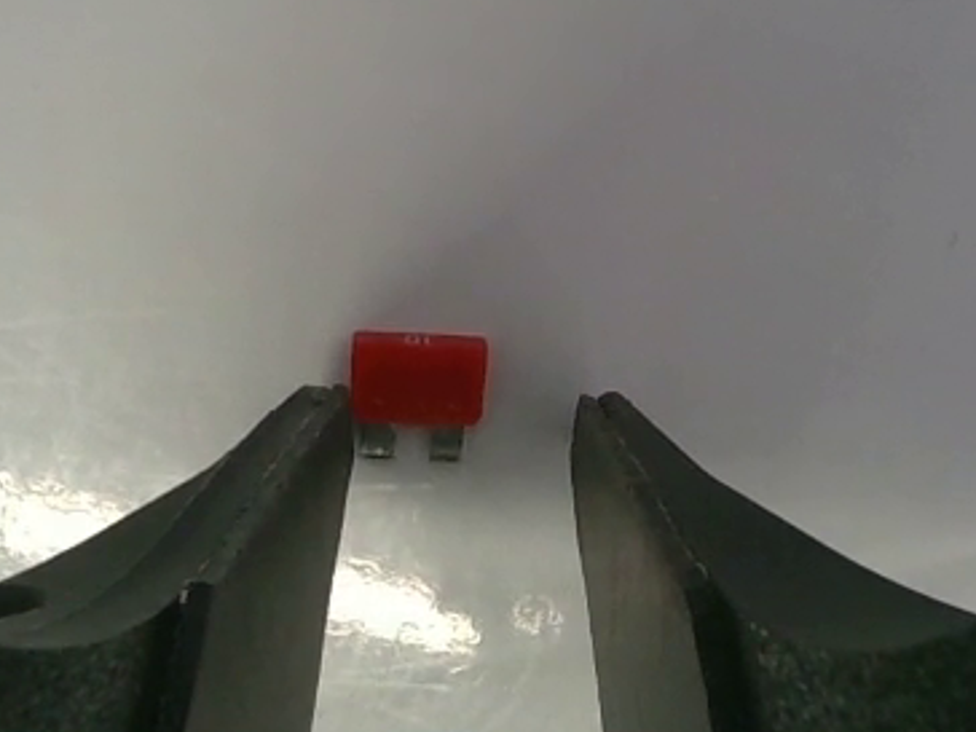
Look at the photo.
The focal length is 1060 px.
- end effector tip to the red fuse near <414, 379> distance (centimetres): 0.6
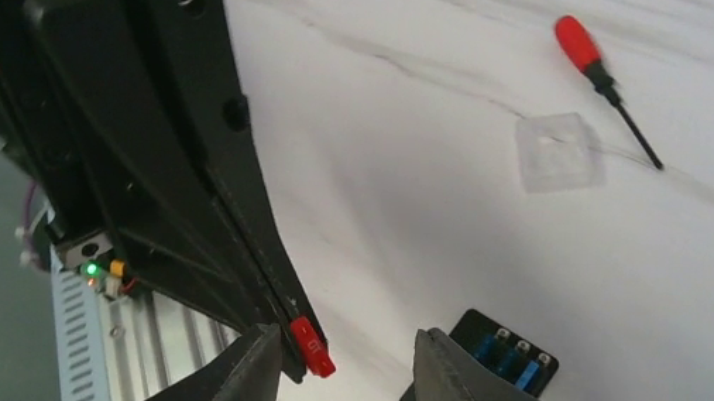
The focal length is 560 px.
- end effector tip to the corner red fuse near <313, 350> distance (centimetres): 2.3
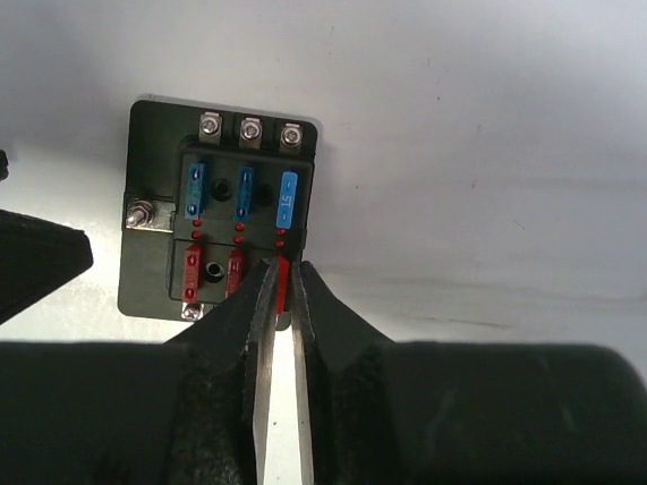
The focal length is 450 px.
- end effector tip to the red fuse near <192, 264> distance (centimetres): 3.4
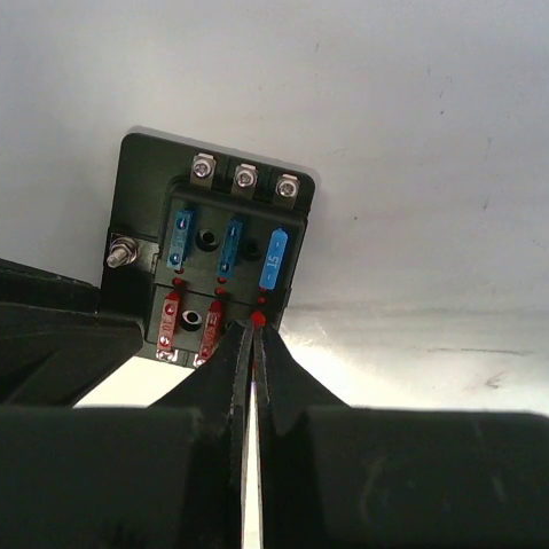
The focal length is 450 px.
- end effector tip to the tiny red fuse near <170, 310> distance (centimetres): 3.5
